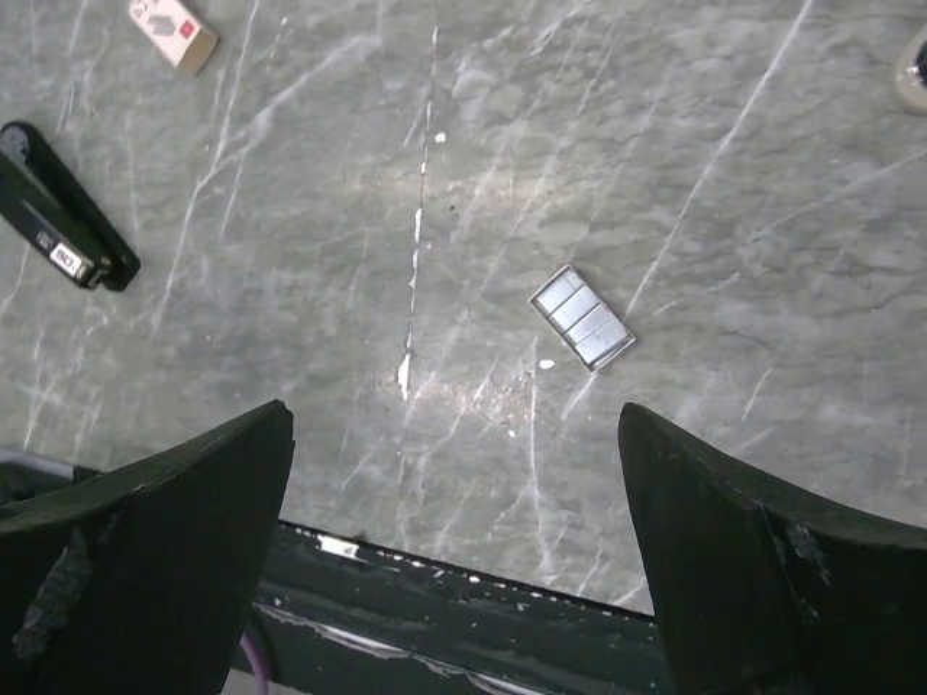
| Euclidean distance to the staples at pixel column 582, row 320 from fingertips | 17.2 centimeters |
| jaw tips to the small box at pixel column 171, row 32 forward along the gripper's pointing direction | 29.3 centimeters |
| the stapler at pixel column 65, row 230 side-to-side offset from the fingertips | 26.6 centimeters left |
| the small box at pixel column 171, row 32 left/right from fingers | 18.7 centimeters left |
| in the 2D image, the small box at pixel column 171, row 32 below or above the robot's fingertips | above |
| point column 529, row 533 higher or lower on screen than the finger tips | lower |
